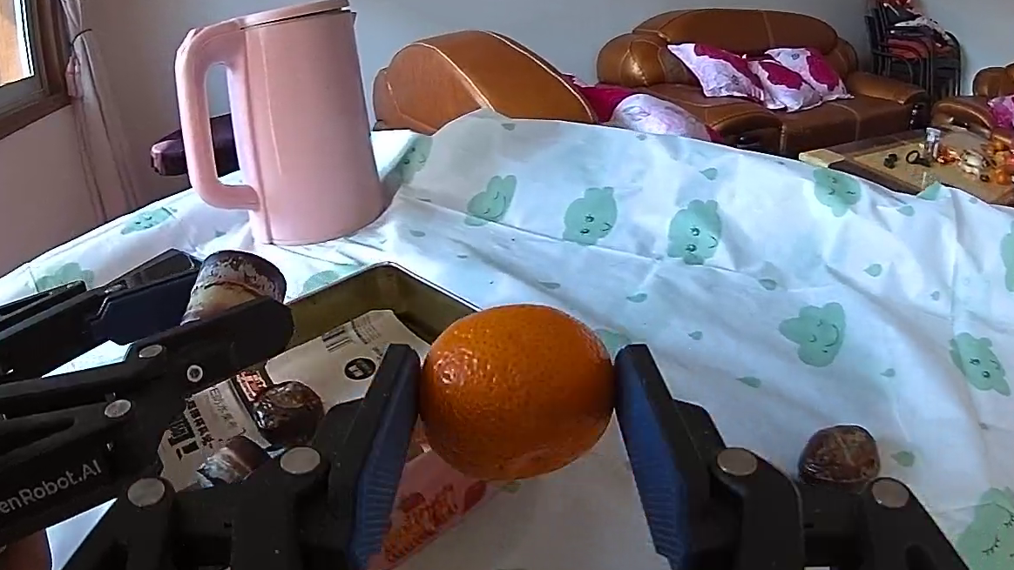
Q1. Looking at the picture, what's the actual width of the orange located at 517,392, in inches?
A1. roughly 1.7 in

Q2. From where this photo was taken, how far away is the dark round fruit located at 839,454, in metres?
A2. roughly 0.186 m

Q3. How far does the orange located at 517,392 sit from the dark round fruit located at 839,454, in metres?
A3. roughly 0.178 m

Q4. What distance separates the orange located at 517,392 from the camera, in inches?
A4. roughly 4.1 in

